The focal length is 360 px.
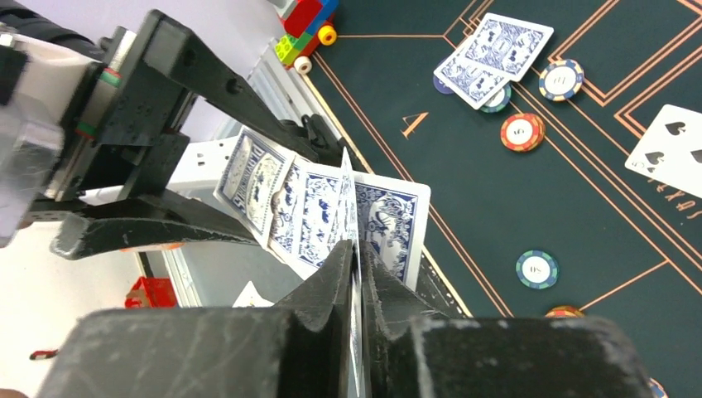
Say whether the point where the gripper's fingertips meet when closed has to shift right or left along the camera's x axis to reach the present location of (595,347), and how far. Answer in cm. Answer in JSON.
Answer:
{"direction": "right", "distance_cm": 2.4}

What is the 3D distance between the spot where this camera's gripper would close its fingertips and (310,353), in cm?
10.8

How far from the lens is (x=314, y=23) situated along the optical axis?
54.7 cm

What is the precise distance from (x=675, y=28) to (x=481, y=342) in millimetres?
436

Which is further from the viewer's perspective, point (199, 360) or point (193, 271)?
point (193, 271)

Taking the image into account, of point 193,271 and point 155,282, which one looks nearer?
point 193,271

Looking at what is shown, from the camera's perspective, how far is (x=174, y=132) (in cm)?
20.9

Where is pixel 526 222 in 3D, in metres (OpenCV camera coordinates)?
(0.186, 0.021, 0.393)

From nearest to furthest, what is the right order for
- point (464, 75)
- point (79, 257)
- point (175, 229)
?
point (79, 257) → point (175, 229) → point (464, 75)

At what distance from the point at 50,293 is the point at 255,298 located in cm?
205.7

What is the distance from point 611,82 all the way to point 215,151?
42.5 centimetres

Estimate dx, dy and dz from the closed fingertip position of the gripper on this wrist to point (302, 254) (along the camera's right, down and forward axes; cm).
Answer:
(-3.0, 0.3, 6.2)

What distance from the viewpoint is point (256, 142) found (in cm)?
24.6

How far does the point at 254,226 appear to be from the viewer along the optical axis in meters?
0.238

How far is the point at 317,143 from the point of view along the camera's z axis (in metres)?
0.537

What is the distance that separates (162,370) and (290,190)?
19.1 cm

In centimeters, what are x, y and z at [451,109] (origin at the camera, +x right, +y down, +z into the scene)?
(11.8, -11.8, 45.2)

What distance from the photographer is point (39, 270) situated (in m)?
1.998

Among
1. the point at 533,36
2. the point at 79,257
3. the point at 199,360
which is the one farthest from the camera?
the point at 533,36

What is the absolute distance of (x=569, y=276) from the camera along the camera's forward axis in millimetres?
366

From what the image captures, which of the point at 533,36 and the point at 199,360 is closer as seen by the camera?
the point at 199,360

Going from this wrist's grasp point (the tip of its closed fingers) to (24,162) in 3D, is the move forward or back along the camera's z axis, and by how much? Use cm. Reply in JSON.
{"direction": "back", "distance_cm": 4.7}

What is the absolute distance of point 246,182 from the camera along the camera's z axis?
0.818 feet

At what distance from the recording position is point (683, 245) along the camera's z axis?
314 millimetres

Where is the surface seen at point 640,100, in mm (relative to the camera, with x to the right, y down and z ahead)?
(268, -97, 336)

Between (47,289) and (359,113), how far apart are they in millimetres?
2348

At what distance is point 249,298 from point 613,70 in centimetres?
63.8
